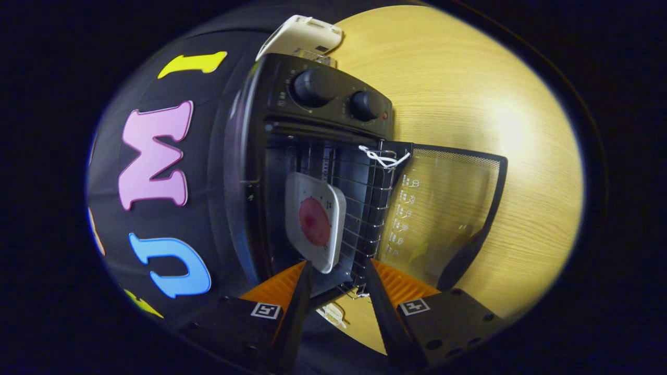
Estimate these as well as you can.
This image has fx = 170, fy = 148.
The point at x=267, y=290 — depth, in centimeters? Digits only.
9
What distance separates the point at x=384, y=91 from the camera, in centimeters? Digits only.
22
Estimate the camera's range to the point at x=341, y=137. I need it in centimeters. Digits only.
16
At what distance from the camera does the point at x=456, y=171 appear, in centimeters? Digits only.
16
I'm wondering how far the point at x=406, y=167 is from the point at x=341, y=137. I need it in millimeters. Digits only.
105
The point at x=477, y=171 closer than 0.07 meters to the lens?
No
